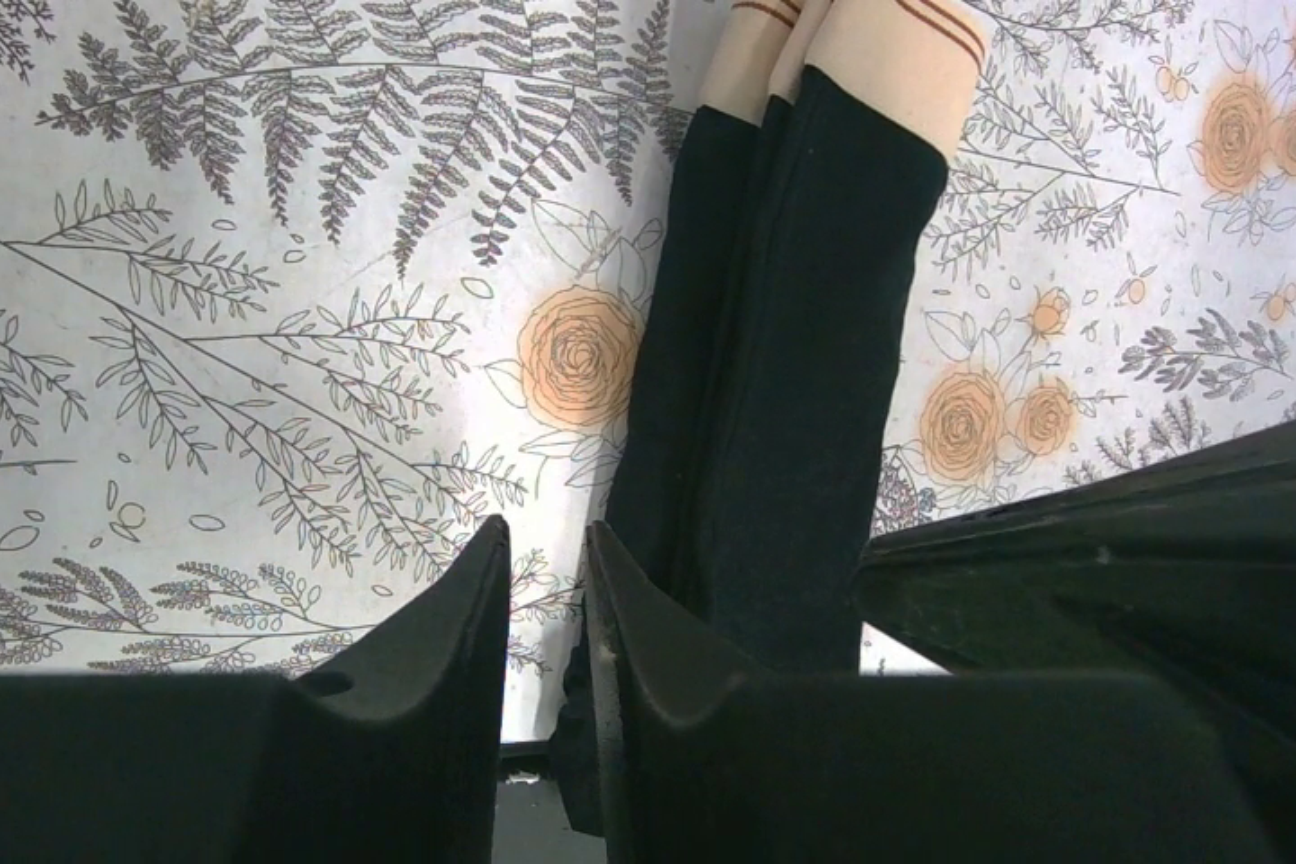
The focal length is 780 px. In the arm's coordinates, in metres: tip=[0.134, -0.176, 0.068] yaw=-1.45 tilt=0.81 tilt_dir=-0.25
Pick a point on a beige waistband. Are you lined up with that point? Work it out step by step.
Beige waistband: at (899, 49)
Where the gripper would land if lowered vertically: (468, 478)
Error right in the picture: about 0.110 m
Error up in the picture: about 0.116 m
Picture right, in the arm's axes = (cos(yaw), sin(yaw)) = (cos(-1.45), sin(-1.45)) = (0.121, -0.993)
Picture up, in the arm's axes = (-sin(yaw), cos(yaw)) = (0.993, 0.121)
Move = error right * picture right + error up * picture up = 0.110 * (0.121, -0.993) + 0.116 * (0.993, 0.121) = (0.128, -0.095) m
Target = tip + move = (0.134, -0.176) + (0.128, -0.095) = (0.262, -0.271) m
Length of the move = sqrt(0.128^2 + (-0.095)^2) = 0.159 m
Lined up (within 0.02 m)? 0.159 >= 0.02, so no
